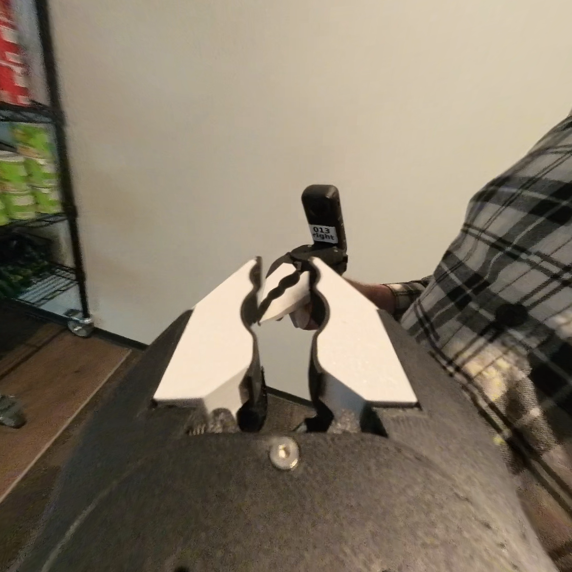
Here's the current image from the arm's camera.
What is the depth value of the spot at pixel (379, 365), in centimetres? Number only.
7.1
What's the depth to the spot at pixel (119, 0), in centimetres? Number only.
59.0
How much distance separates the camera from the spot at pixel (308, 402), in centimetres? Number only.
132.6
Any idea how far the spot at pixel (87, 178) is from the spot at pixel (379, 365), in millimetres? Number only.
1115
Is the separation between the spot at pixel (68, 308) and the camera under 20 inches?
No.
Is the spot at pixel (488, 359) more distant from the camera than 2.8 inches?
Yes.
